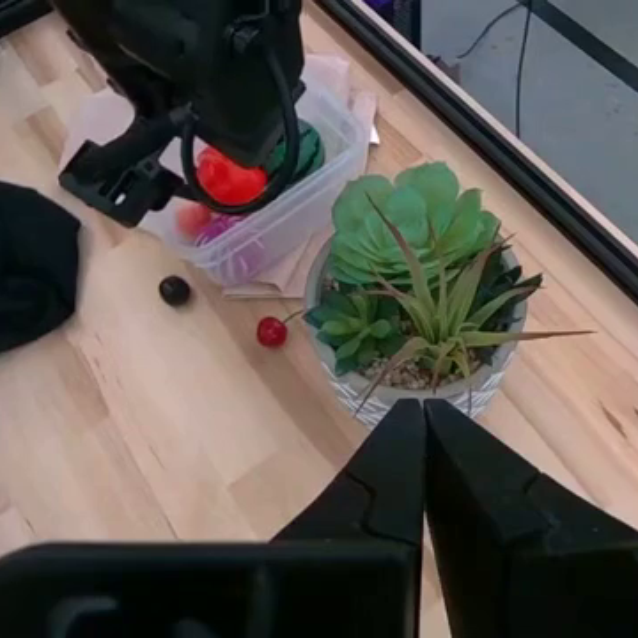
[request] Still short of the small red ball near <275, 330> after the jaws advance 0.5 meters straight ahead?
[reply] No.
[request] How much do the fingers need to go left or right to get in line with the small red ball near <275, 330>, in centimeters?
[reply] 8.8 centimeters to the left.
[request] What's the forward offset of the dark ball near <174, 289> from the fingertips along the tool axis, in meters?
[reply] About 0.353 meters.
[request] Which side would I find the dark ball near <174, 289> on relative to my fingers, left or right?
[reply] Left.
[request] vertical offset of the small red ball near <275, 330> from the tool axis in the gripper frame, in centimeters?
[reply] 10.5 centimeters down.
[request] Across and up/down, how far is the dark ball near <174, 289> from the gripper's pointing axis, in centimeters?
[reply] 17.4 centimeters to the left, 8.2 centimeters down.
